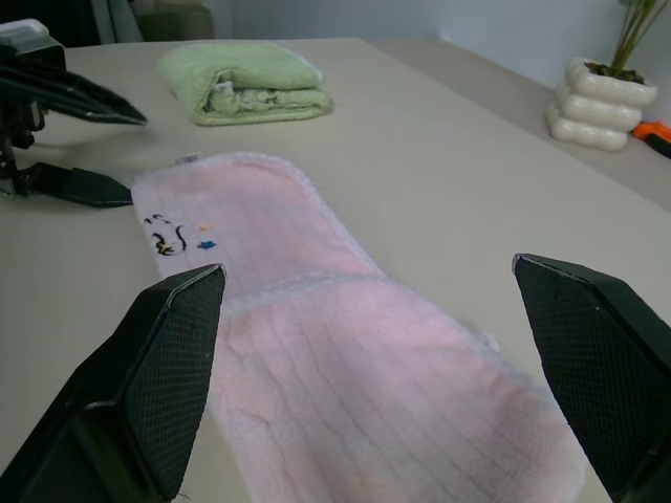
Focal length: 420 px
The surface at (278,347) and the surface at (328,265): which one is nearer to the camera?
That would be the surface at (278,347).
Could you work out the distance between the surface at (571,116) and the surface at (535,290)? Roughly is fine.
Roughly 50 centimetres in a straight line.
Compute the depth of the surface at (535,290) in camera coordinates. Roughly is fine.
Estimated at 9 centimetres.
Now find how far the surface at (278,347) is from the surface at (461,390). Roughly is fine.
My estimate is 10 centimetres.
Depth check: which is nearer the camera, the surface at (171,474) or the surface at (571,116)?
The surface at (171,474) is closer to the camera.
